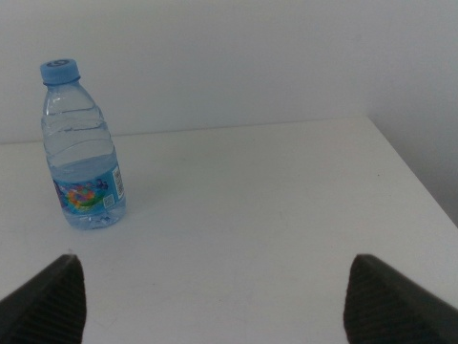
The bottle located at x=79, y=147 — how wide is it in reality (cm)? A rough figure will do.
about 6 cm
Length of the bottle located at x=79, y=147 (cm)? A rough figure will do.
about 17 cm
